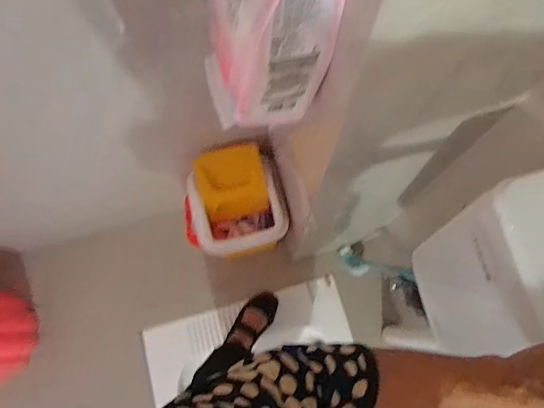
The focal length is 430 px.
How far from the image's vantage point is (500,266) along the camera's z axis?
0.469 metres

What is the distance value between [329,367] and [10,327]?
1066mm

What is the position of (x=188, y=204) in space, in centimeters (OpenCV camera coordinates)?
(-20.8, 0.1, 108.3)

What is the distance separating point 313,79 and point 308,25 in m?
0.079

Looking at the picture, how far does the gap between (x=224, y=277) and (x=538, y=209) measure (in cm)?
92.8

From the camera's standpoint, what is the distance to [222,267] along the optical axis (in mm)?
1256

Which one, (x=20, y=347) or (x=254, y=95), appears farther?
(x=20, y=347)

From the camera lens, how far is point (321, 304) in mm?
1260

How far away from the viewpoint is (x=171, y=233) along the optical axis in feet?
4.194

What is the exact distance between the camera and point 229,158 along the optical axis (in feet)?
3.112

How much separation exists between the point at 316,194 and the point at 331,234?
5.09 inches

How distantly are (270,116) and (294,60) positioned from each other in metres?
0.101

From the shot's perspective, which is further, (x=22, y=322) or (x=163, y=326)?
(x=163, y=326)

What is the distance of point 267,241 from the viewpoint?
103.2 centimetres

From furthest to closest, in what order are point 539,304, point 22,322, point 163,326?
1. point 163,326
2. point 22,322
3. point 539,304

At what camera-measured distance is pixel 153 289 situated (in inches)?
50.91

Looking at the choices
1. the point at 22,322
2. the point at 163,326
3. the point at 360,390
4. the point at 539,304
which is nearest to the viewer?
the point at 360,390

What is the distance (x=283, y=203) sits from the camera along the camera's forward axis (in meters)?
1.016

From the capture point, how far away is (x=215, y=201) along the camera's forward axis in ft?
3.218

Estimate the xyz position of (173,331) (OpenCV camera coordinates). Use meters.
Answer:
(-0.288, 0.374, 1.268)

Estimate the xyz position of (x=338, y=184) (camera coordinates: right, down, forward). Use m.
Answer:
(0.185, -0.054, 1.201)

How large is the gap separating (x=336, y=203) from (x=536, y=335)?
0.820m
